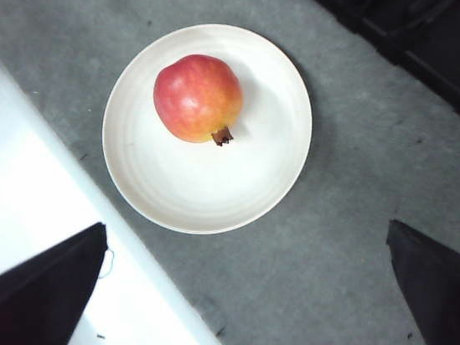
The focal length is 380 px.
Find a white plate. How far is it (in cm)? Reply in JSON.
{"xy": [205, 187], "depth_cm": 36.4}
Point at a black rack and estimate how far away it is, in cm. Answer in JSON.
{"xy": [426, 2], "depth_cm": 35.7}
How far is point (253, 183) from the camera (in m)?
0.357
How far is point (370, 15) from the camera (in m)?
0.357
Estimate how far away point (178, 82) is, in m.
0.312
